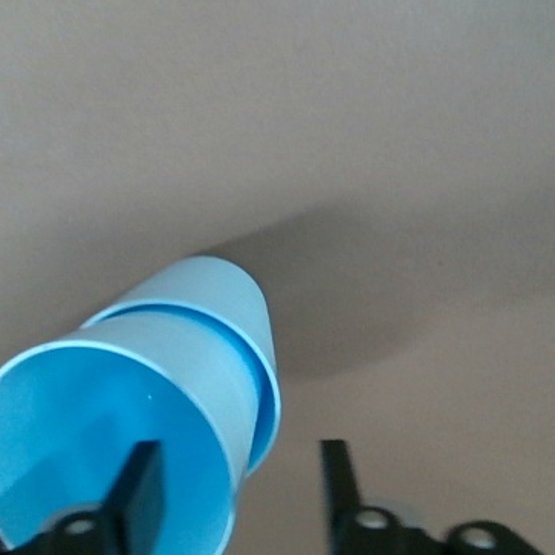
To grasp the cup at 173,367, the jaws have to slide left.
